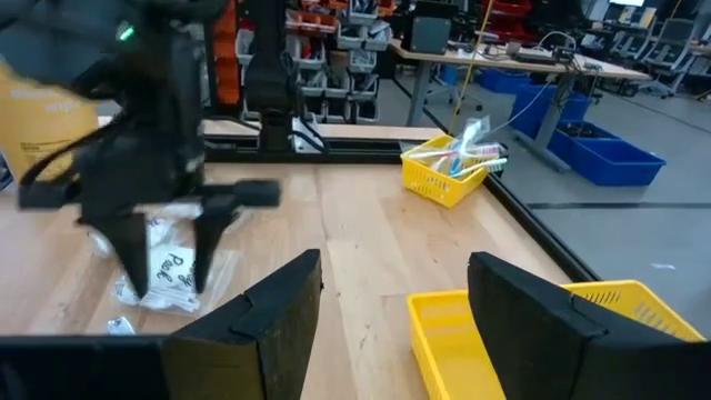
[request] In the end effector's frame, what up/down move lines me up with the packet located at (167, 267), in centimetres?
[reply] Down: 13.6 cm
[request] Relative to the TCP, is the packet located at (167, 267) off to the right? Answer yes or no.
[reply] No
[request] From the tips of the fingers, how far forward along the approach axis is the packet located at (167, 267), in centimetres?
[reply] 22.3 cm
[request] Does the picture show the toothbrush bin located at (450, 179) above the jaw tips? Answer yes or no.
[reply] Yes
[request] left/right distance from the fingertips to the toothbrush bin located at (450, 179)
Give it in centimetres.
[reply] Right: 12.7 cm
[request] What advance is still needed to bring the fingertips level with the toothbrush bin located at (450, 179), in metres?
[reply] 0.416 m
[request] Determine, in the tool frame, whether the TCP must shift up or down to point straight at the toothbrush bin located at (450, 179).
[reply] Down
